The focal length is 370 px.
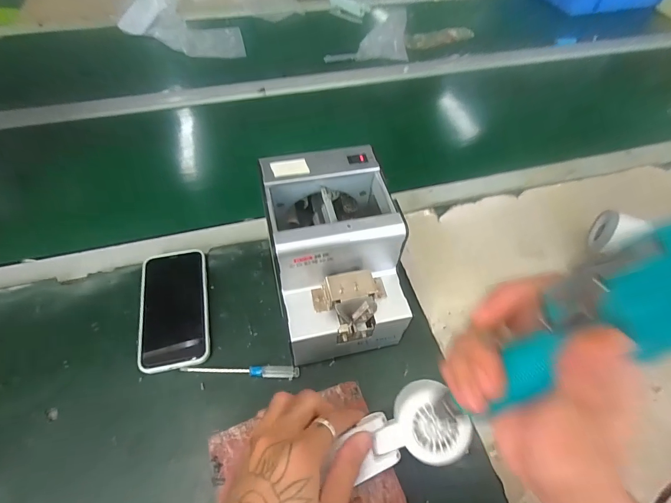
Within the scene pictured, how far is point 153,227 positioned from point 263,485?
2.556 feet

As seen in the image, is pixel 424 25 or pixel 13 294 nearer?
pixel 13 294

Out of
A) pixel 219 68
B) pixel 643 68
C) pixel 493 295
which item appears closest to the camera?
pixel 493 295

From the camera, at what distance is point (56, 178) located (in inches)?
27.35

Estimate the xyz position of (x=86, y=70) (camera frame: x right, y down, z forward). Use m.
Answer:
(-0.555, -0.402, 0.831)

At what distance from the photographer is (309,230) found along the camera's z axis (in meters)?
0.33

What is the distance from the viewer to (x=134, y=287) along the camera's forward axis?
44.4 cm

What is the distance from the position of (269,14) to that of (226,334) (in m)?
0.83

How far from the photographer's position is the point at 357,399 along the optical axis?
0.36m

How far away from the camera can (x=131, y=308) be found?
1.414 ft

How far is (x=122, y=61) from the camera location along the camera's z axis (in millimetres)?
828

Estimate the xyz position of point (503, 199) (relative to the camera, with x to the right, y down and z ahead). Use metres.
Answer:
(0.248, -0.077, 0.552)

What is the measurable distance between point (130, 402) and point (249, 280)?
177 mm

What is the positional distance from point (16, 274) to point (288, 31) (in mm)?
723

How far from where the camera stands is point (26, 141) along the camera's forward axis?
2.142ft

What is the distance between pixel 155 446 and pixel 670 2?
59.67 inches

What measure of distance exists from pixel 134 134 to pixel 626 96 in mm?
1728

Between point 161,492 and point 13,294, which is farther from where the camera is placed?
point 13,294

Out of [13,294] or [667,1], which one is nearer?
[13,294]

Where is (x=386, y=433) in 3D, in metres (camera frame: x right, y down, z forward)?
(0.042, 0.151, 0.310)

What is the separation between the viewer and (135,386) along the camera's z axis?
0.39 metres

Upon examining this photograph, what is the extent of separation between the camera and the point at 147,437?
36.4 cm

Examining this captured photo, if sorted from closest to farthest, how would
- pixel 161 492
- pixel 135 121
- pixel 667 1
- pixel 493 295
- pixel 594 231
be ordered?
pixel 493 295
pixel 161 492
pixel 594 231
pixel 135 121
pixel 667 1
